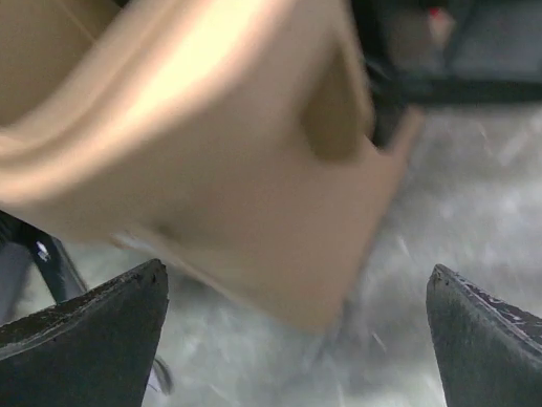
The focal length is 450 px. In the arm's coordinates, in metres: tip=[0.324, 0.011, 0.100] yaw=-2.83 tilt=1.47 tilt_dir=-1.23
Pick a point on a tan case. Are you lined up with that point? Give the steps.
Tan case: at (219, 153)
Going straight down, the gripper lands at: (296, 272)
Gap right in the picture: about 0.009 m (measured parallel to the ground, though from here the point appears left of the landing spot)
Gap up in the picture: about -0.012 m (measured parallel to the ground, though from here the point appears above the landing spot)
Picture right, in the arm's axes = (cos(yaw), sin(yaw)) = (cos(-2.83), sin(-2.83)) = (-0.952, -0.307)
Picture up, in the arm's axes = (-sin(yaw), cos(yaw)) = (0.307, -0.952)
Move = gap right * picture right + gap up * picture up = 0.009 * (-0.952, -0.307) + (-0.012) * (0.307, -0.952) = (-0.012, 0.009) m
Goal = tip + move = (0.324, 0.011) + (-0.012, 0.009) = (0.312, 0.020) m
Length of the move = sqrt((-0.012)^2 + 0.009^2) = 0.015 m
Lined up (within 0.02 m)? 0.015 < 0.02, so yes
